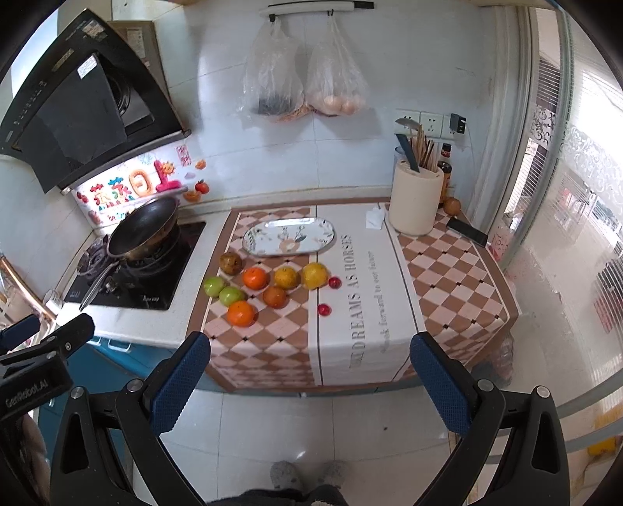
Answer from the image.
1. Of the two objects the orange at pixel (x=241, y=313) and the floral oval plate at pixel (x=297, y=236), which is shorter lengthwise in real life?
the orange
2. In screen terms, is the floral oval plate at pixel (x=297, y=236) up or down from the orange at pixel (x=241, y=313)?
up
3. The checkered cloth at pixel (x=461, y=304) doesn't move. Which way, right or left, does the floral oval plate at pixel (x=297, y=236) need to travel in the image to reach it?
right
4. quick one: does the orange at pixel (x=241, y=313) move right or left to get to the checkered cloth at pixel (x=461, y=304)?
right
